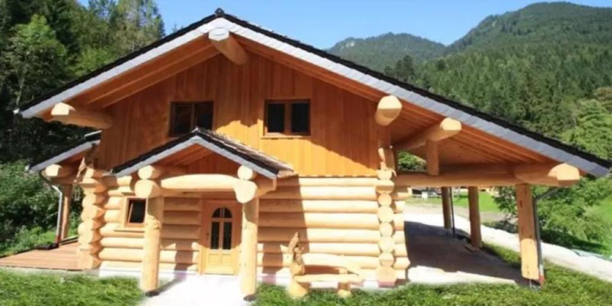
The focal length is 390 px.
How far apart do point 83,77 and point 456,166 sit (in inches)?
376

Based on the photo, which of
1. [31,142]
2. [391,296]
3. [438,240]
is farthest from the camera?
[31,142]

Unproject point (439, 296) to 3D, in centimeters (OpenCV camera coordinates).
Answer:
(276, 296, 804)

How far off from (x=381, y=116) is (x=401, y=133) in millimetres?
3000

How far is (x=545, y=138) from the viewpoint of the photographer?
802 centimetres

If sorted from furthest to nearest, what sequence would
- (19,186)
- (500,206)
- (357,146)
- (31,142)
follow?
(31,142) → (500,206) → (19,186) → (357,146)

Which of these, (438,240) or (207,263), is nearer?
(207,263)

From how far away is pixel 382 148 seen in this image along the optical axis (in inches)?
374

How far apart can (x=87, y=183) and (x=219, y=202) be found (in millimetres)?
3561

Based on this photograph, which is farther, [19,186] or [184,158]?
[19,186]

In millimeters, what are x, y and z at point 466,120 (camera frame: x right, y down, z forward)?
(3410, -692, 8258)

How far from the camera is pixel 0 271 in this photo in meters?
9.52

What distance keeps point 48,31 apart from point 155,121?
84.4 ft

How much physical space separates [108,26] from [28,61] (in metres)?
29.7

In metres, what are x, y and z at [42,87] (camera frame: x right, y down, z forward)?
(-19.37, -4.81, 28.53)

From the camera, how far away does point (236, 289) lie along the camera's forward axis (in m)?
8.66

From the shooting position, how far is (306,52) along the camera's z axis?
8.88 m

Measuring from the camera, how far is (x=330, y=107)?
9.99 metres

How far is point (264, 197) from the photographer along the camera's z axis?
9844 millimetres

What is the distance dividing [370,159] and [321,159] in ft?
4.04

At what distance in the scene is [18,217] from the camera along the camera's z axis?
59.7 feet

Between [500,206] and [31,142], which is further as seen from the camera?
[31,142]

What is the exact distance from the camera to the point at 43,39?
28.1 metres
